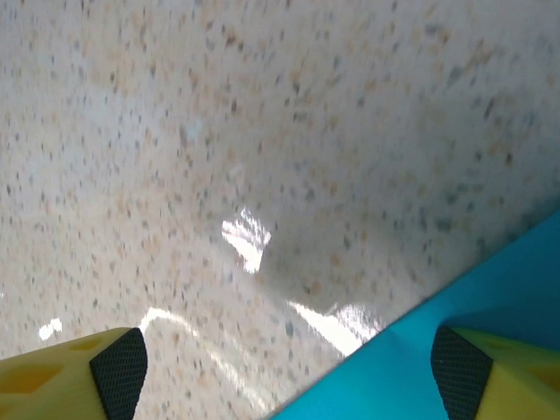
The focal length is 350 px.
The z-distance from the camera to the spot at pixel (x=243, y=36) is 103 mm.
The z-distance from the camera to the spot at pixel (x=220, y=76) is 109 mm.
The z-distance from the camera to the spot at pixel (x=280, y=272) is 112 mm.
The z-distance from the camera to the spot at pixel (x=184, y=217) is 125 mm.
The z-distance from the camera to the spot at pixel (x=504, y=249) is 82 mm.
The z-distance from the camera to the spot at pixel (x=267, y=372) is 121 mm.
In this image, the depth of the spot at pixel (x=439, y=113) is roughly 84 mm.
